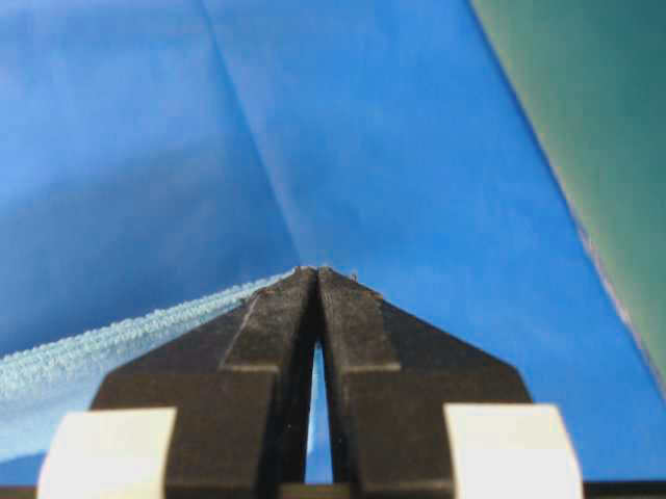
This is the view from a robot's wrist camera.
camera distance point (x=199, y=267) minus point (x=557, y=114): -58 mm.
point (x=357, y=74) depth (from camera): 392 mm.
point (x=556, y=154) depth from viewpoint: 393 mm.
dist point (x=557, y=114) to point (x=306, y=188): 161 mm.
